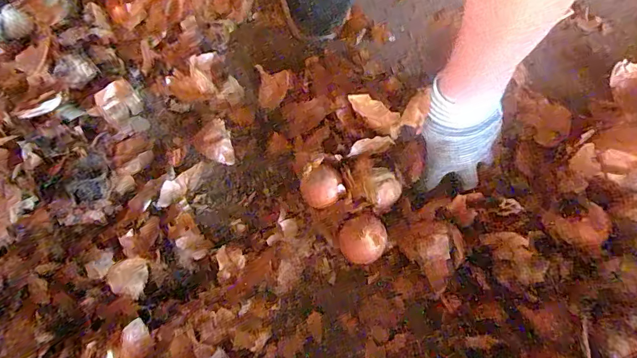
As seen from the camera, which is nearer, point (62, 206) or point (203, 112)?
point (62, 206)

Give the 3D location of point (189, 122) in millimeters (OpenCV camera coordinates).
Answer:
(-177, -77, 566)

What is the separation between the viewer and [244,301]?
51.3 cm

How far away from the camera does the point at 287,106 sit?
0.57 m

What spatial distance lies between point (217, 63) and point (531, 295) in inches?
19.65

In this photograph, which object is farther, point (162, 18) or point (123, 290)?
point (162, 18)

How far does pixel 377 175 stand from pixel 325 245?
113 mm

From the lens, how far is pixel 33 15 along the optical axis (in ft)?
1.88

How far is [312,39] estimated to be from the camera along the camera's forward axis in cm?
58.5

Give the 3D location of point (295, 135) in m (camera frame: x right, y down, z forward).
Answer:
(-0.031, -0.060, 0.559)

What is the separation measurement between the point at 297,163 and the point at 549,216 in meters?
0.32

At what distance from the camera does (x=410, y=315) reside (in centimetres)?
50.7

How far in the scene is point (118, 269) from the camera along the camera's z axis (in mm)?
499

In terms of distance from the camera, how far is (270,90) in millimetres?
571

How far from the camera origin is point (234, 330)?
504 millimetres

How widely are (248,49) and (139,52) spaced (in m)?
0.15

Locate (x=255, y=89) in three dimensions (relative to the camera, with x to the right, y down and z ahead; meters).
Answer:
(-0.090, -0.127, 0.584)

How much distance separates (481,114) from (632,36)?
12.97 inches

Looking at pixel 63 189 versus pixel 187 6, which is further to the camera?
pixel 187 6

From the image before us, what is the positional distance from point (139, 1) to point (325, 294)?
1.519ft

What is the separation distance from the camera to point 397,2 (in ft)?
1.98
